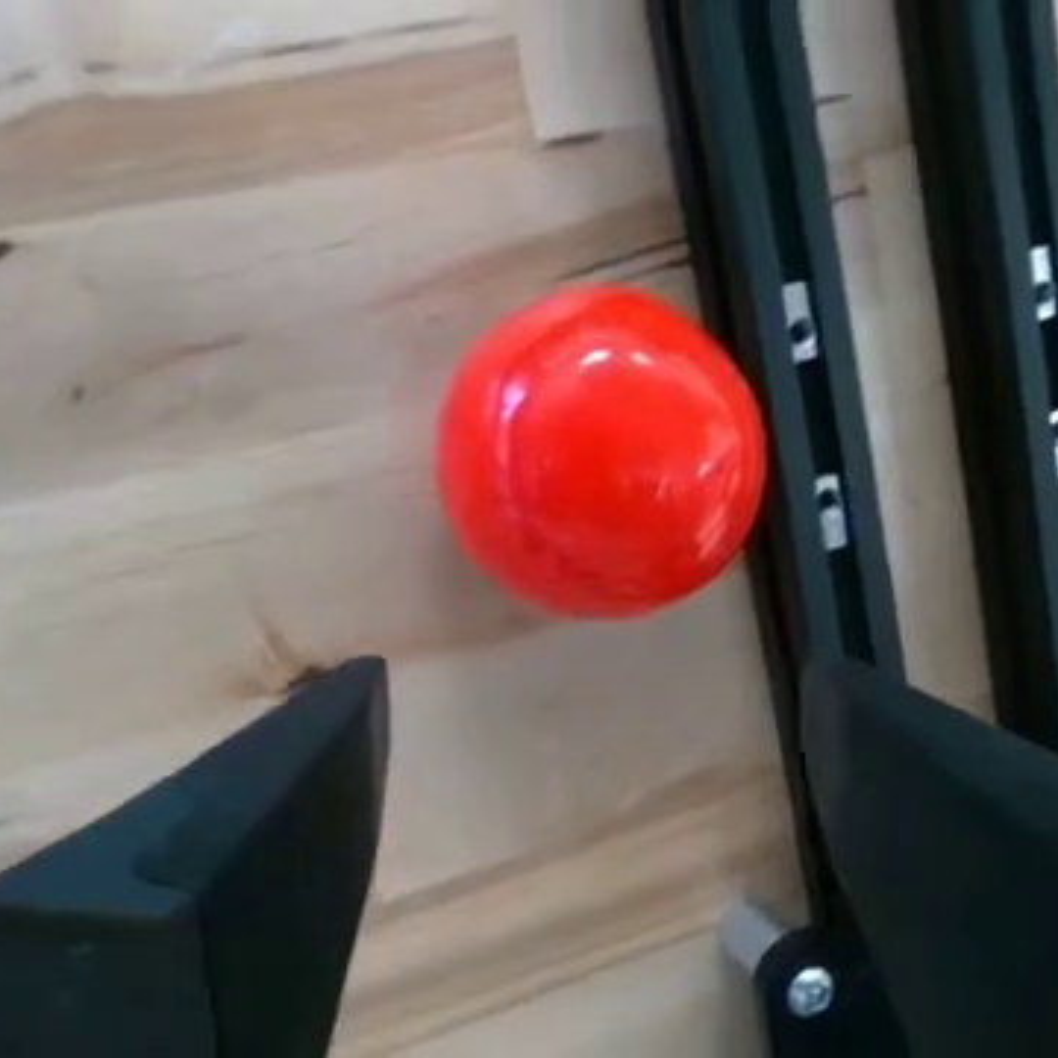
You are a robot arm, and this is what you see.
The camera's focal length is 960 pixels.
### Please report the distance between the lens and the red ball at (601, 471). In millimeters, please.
147 mm

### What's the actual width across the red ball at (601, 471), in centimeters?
5.3 cm

